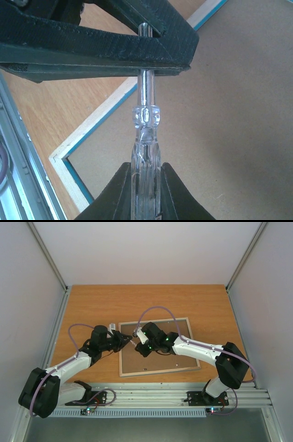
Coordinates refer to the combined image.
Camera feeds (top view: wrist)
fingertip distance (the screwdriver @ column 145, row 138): 26 mm.
